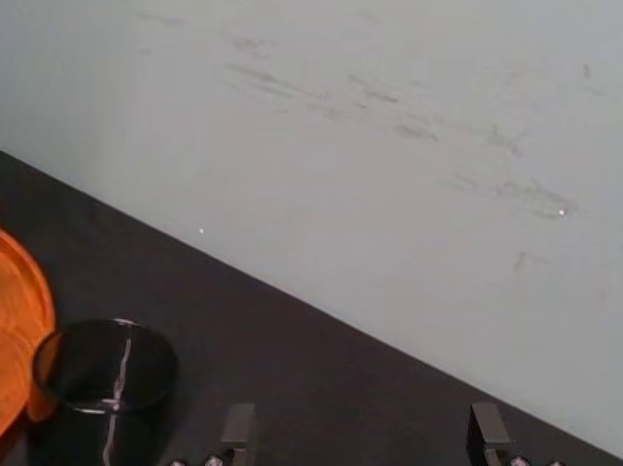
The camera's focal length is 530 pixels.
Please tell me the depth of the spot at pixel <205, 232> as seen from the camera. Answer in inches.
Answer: 19in
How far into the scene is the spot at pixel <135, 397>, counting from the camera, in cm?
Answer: 29cm
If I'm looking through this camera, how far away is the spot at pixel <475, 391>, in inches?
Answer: 16in
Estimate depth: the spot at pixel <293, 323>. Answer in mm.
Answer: 420mm
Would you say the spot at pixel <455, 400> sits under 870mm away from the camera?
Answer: yes
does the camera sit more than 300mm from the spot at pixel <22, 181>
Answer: yes
